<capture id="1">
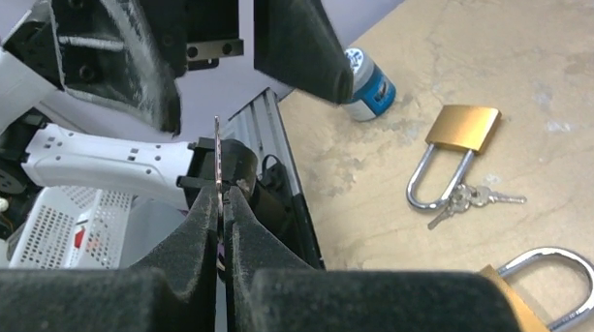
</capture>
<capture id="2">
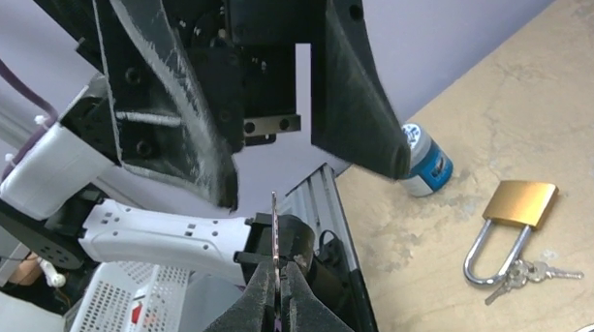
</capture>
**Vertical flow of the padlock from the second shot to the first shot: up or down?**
up

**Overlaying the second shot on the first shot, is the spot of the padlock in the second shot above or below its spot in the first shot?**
below

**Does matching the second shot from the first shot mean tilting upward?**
yes

